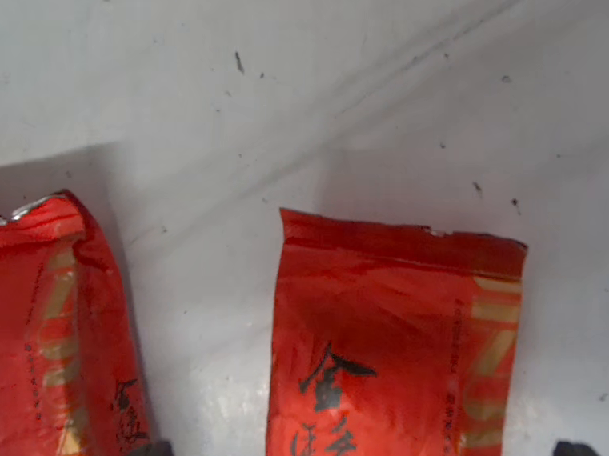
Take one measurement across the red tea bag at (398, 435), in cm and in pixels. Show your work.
Real size ≈ 4.9 cm
Opposite edges: (268, 424), (500, 445)
Size in the image = √((500 − 268)² + (445 − 424)²) = 233 px
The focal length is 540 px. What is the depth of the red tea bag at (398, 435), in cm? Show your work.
Distance = focal length × real size / size in the image = 540 × 4.9 / 233 = 11.4 cm
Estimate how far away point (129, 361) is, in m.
0.148
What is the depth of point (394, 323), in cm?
11.0
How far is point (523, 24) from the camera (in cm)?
12.0
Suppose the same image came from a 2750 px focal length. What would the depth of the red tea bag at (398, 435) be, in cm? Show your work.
Distance = focal length × real size / size in the image = 2750 × 4.9 / 233 = 57.8 cm
